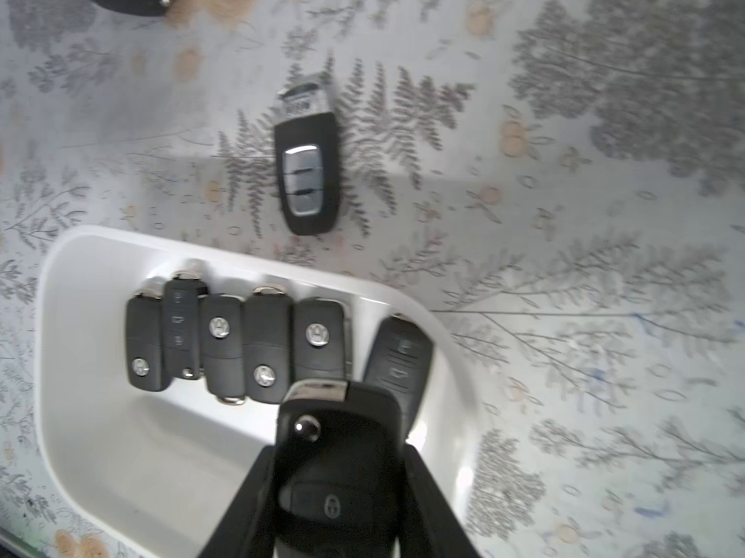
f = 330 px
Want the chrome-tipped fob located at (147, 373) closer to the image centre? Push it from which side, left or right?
left

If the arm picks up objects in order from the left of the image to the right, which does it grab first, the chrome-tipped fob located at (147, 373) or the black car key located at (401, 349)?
the chrome-tipped fob

